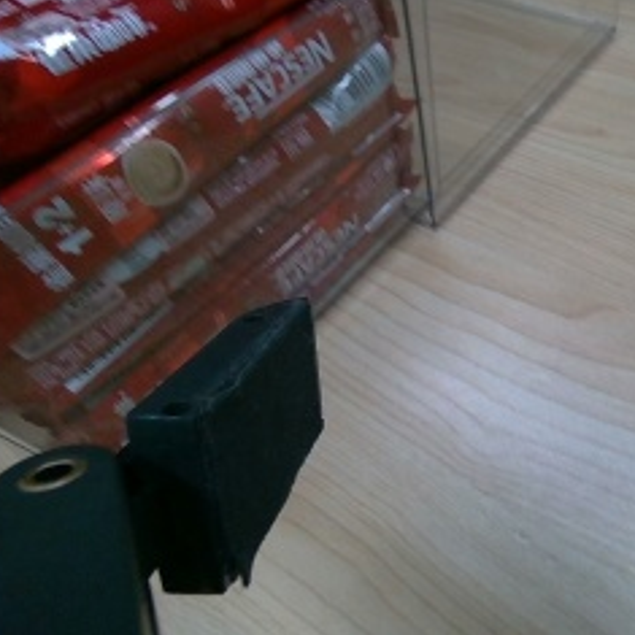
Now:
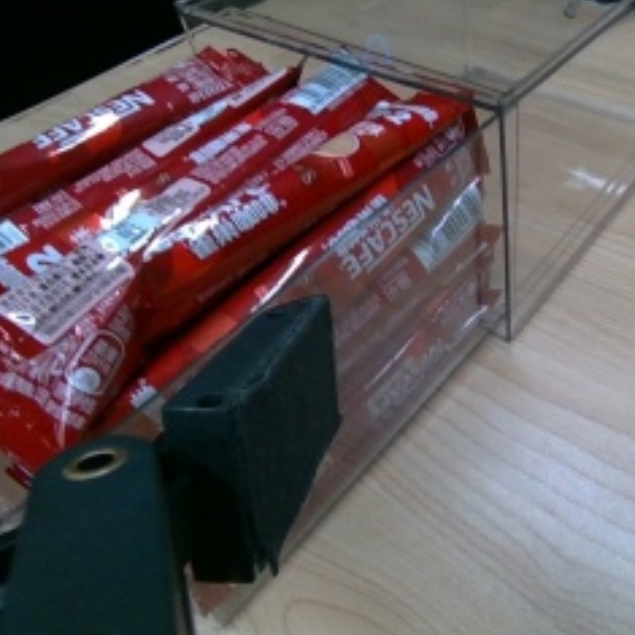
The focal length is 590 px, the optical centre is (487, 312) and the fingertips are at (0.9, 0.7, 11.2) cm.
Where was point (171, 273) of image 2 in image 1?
[18, 87]
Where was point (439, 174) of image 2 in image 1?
[336, 22]
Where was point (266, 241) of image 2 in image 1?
[136, 69]
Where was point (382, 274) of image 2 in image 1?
[278, 127]
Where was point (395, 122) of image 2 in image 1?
out of view
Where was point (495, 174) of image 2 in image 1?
[403, 38]
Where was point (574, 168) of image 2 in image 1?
[505, 66]
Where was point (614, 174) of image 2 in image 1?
[547, 71]
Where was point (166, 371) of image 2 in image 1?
[21, 193]
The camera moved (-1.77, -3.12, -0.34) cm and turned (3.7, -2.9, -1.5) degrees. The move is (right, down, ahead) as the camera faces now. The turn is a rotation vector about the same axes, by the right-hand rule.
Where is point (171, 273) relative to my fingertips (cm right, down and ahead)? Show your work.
Match in image 1: (18, 87)
Lens distortion: small
Without the rotation = (18, 87) rotated by (-3.7, 2.9, 1.5) degrees = (80, 126)
Parallax in y = 126 - 273 = -147 px
Pixels from centre = 126 - 312 = -186 px
Depth = (focal length * move down - pixels from centre * move ahead) / parallax = (590 * (-3.12) - (-186) * (-0.34)) / (-147) = (-1840.8 - 63.24) / (-147) = -1904.04 / (-147) = 13.0 cm
Right of the camera = (x - centre x) * depth / focal length = (171 - 487) * 13.0 / 590 = -7.0 cm
Down from the camera = (y - centre y) * depth / focal length = (273 - 312) * 13.0 / 590 = -0.9 cm
From the fingertips = (right, down, depth) - fingertips = (-7.0, -0.9, 13.0) - (0.9, 0.7, 11.2) = (-7.9, -1.6, 1.8) cm
Between the fingers? no
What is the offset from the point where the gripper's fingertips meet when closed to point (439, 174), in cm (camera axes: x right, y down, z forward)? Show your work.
Match in image 1: (336, 22)
Lens distortion: small
Without the rotation = (336, 22) rotated by (-3.7, 2.9, 1.5) degrees = (378, 68)
Parallax in y = 68 - 174 = -106 px
Pixels from centre = 68 - 312 = -244 px
Depth = (focal length * move down - pixels from centre * move ahead) / parallax = (590 * (-3.12) - (-244) * (-0.34)) / (-106) = (-1840.8 - 82.96) / (-106) = -1923.76 / (-106) = 18.1 cm
Right of the camera = (x - centre x) * depth / focal length = (439 - 487) * 18.1 / 590 = -1.5 cm
Down from the camera = (y - centre y) * depth / focal length = (174 - 312) * 18.1 / 590 = -4.2 cm
From the fingertips = (right, down, depth) - fingertips = (-1.5, -4.2, 18.1) - (0.9, 0.7, 11.2) = (-2.4, -4.9, 6.9) cm
Between the fingers? no
